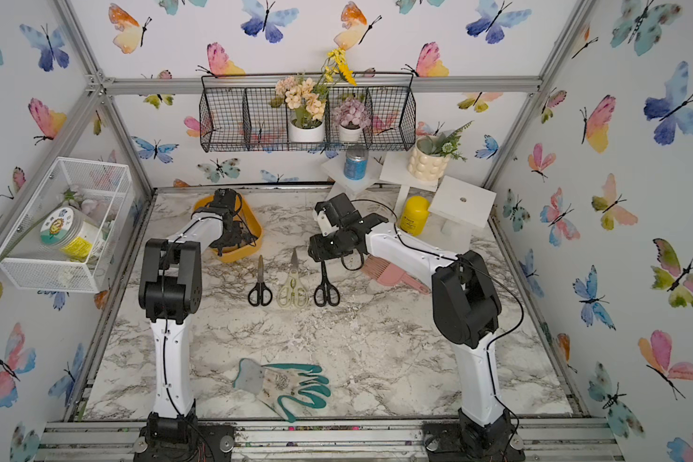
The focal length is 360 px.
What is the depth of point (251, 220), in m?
1.105
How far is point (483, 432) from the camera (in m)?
0.640
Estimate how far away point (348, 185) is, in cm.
103.5
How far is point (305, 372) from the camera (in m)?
0.842
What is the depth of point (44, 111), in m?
0.797
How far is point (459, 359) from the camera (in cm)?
61.6
